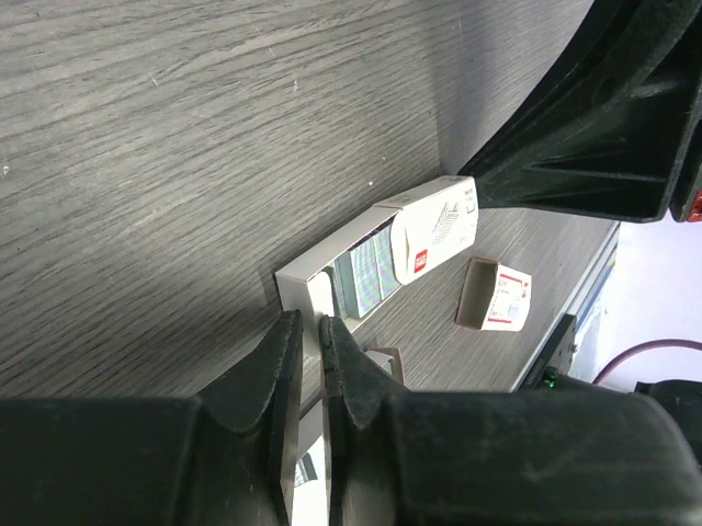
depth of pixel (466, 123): 23 cm
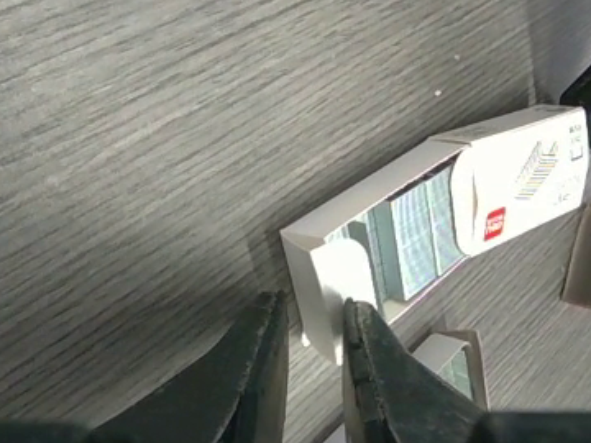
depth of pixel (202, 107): 13 cm
